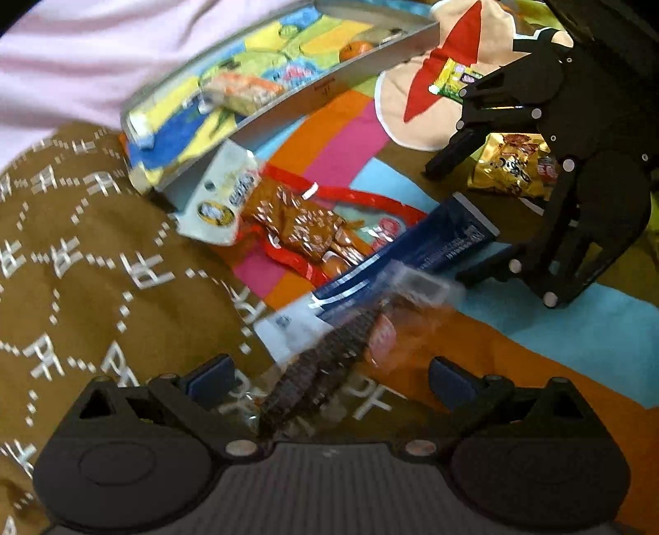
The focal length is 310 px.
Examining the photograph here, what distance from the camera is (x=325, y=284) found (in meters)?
0.18

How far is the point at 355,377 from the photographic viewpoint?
147 mm

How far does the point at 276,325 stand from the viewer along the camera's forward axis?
0.564ft

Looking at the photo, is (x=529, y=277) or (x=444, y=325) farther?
(x=444, y=325)

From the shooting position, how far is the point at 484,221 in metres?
0.18

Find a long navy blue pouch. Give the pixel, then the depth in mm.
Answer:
(424, 251), 184 mm

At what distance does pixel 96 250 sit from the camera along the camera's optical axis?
0.16m

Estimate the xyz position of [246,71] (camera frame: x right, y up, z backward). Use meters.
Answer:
(-0.108, 0.272, -0.307)

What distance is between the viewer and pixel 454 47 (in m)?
0.27

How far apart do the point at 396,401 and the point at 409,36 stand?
328 millimetres

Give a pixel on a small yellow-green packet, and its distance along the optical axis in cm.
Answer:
(453, 78), 23.2 cm

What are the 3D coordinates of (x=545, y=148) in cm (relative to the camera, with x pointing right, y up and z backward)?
(18.0, 11.6, -19.1)

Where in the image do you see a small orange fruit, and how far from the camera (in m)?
(356,50), 0.233 m

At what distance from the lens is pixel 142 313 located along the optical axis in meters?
0.14

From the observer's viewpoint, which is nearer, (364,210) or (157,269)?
(157,269)

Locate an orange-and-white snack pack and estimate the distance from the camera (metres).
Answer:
[243, 91], 0.229 metres

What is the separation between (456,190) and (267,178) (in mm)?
140

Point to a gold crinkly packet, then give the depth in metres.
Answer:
[511,165], 0.198 metres

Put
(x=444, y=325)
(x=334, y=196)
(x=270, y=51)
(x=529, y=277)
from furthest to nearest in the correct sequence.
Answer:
(x=270, y=51) > (x=334, y=196) > (x=444, y=325) > (x=529, y=277)

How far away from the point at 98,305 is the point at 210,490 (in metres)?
0.16

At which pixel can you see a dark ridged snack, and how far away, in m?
(325,358), 0.144 m

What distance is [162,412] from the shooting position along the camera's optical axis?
76 mm

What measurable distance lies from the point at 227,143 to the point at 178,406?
0.19 meters
